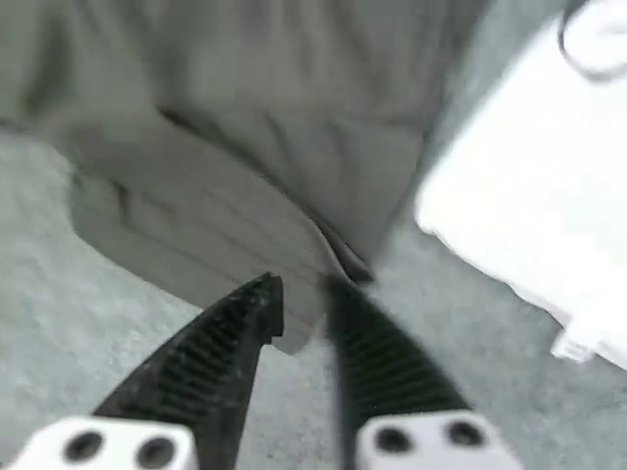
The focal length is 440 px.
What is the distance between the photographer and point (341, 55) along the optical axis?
0.166m

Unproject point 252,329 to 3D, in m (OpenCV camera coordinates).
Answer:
(-0.014, 0.025, 0.111)

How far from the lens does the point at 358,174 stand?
18.4 centimetres

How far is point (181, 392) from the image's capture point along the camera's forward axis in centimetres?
8.7

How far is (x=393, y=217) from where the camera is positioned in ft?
0.627

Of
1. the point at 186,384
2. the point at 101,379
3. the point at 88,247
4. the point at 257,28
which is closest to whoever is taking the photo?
the point at 186,384

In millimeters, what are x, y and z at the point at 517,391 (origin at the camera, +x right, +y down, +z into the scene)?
(106, 82, 227)

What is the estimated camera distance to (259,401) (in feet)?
0.742

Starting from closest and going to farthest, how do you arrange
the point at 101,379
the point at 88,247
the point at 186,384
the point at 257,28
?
the point at 186,384
the point at 257,28
the point at 88,247
the point at 101,379

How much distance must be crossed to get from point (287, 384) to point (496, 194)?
133 mm

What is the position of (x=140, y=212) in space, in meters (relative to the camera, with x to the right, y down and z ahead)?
(-0.071, -0.007, 0.187)

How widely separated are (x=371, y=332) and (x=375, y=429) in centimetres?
3.3

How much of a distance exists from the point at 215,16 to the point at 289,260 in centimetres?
10.1

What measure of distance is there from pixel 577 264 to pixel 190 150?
160 mm

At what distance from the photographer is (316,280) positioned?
0.659ft

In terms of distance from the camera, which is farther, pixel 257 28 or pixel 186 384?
pixel 257 28

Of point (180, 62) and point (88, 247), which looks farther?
point (88, 247)

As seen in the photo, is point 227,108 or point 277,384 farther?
point 277,384

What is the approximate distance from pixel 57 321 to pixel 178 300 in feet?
0.188

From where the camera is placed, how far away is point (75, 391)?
21.9cm

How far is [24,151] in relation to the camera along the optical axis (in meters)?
0.177

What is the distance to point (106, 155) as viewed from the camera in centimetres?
17.8

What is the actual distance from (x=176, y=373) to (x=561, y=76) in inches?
5.90
